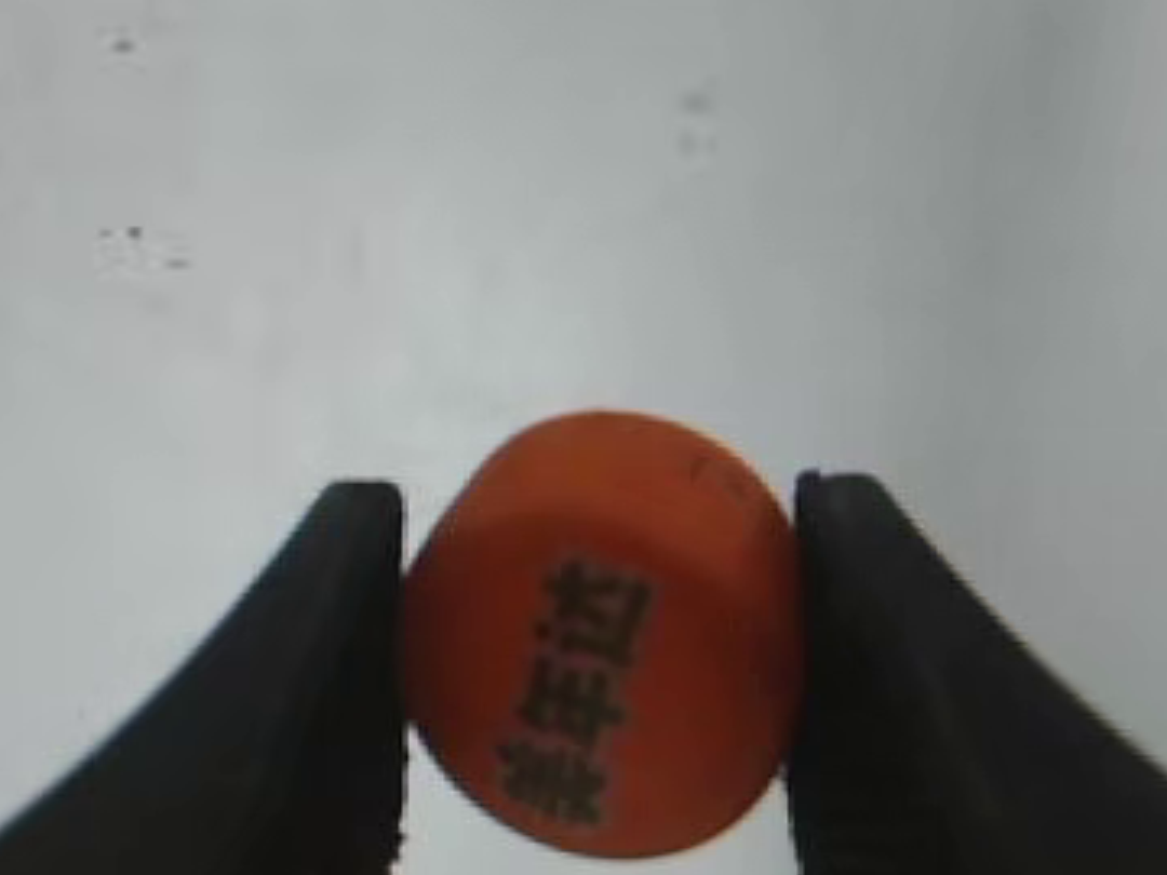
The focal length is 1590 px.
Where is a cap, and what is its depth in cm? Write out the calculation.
Pixel: (604, 633)
Endpoints: (601, 413), (601, 857)
Span in the image = 857 - 413 = 444 px
Physical span ≈ 3.1 cm
Distance = focal length * physical span / span in the image = 1590 * 3.1 / 444 = 11.1 cm
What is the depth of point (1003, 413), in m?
0.31
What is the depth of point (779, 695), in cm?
11.2
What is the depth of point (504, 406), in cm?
30.9
